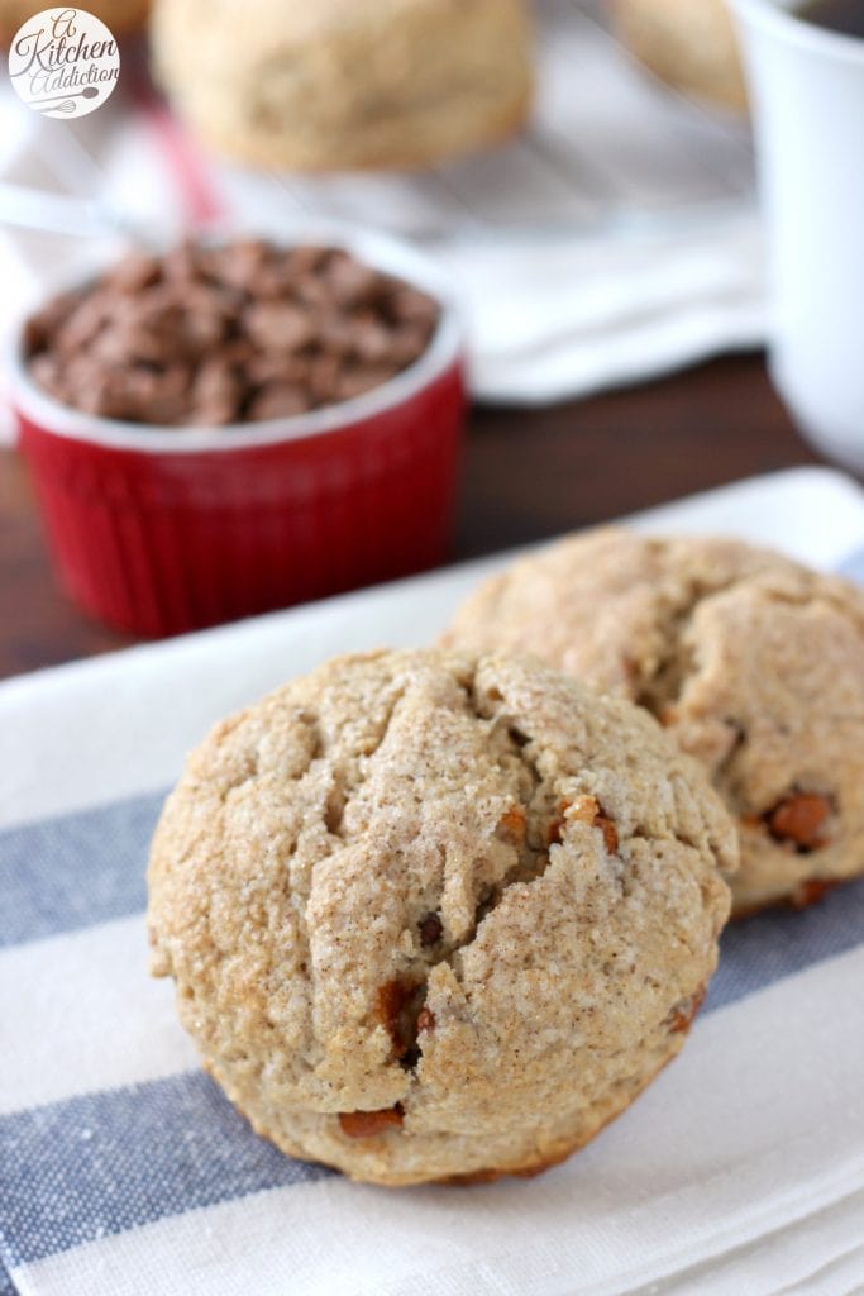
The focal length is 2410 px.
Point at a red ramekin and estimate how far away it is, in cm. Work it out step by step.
Location: (253, 487)
Edge pixels: (51, 549), (463, 422)
Size in the image = √((463 - 51)² + (549 - 422)²) = 431 px
True size ≈ 7.9 cm
Depth = focal length × true size / size in the image = 2410 × 7.9 / 431 = 44.2 cm
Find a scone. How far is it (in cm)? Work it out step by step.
Location: (439, 911)
Edge pixels: (154, 942), (724, 885)
Size in the image = √((724 - 154)² + (942 - 885)²) = 573 px
True size ≈ 7.7 cm
Depth = focal length × true size / size in the image = 2410 × 7.7 / 573 = 32.4 cm
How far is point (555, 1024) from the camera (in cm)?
31.8
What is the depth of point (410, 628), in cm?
41.7
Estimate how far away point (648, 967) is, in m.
0.322
